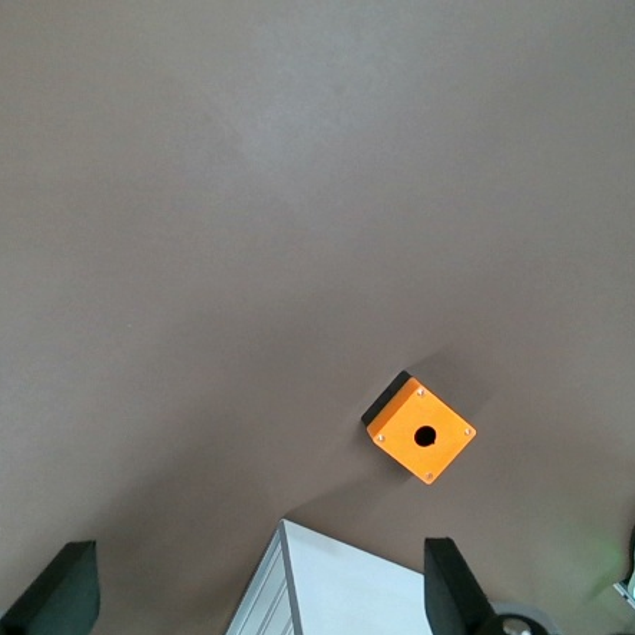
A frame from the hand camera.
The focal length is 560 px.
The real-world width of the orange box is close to 9.8 centimeters.
